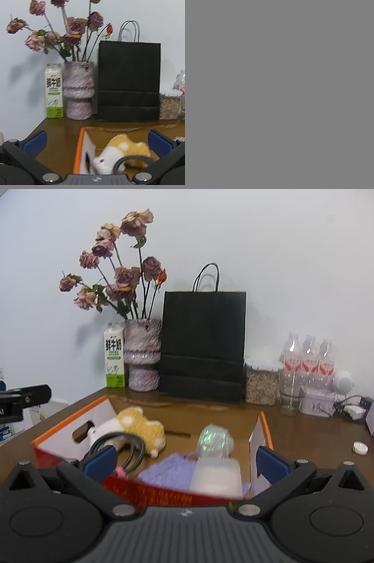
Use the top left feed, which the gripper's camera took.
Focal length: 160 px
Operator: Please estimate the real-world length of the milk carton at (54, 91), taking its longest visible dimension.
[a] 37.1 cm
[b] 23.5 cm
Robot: [b] 23.5 cm
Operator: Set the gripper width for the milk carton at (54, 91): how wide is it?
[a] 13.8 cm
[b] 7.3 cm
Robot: [b] 7.3 cm
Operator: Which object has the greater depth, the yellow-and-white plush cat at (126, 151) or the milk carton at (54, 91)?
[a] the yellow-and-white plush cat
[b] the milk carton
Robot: [b] the milk carton
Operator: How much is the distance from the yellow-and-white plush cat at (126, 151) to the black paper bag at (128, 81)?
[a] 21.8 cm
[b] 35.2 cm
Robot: [b] 35.2 cm
